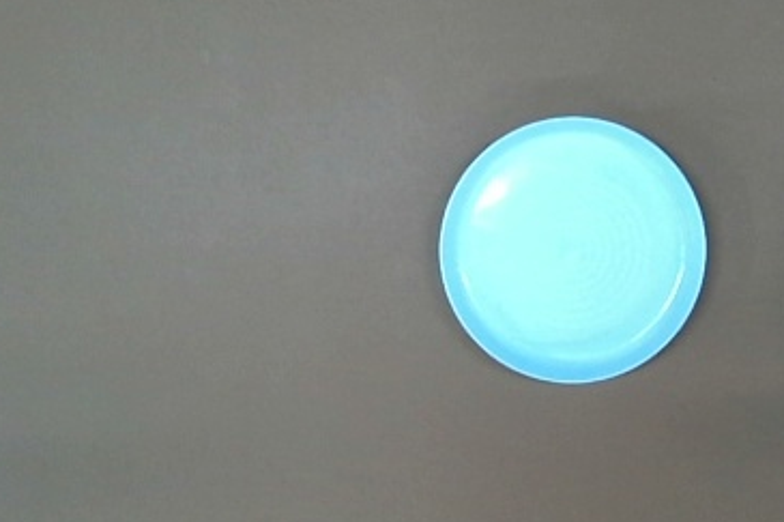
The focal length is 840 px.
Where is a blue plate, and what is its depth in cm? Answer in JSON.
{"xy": [574, 228], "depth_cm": 59.1}
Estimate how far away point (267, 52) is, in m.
0.61
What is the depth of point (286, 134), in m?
0.61
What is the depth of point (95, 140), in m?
0.63
